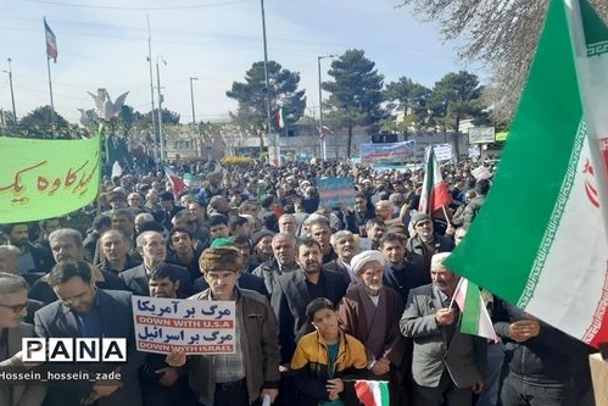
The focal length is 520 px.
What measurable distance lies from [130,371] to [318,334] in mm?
1181

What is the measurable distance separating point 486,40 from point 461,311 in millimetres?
7782

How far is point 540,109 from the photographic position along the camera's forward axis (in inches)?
64.1

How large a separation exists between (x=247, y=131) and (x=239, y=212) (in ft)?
177

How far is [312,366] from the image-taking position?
318 cm

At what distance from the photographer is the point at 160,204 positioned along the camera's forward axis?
1013cm

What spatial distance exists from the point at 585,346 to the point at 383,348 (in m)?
1.25

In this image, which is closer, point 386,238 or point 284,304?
point 284,304

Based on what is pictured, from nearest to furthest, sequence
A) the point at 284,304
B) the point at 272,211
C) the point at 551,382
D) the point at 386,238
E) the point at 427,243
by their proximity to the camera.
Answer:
the point at 551,382 < the point at 284,304 < the point at 386,238 < the point at 427,243 < the point at 272,211

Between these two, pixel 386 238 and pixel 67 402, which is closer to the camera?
pixel 67 402

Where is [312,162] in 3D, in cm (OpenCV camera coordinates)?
(58, -268, 3471)

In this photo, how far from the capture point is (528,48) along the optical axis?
9.30 metres

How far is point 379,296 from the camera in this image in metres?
3.59

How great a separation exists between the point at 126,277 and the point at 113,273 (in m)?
0.29

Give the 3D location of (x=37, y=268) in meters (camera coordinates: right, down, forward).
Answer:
(-3.09, 0.77, 6.09)

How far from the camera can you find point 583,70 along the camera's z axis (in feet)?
5.05

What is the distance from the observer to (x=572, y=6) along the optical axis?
1.53 m

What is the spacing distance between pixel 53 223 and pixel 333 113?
52.2m

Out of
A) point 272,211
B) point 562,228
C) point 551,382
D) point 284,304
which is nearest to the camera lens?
point 562,228

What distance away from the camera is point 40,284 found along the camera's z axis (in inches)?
165

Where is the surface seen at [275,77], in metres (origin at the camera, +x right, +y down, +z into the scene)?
(-3.46, -15.60, 65.03)

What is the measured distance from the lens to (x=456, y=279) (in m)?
3.33

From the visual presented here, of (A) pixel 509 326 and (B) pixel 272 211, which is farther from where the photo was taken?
(B) pixel 272 211
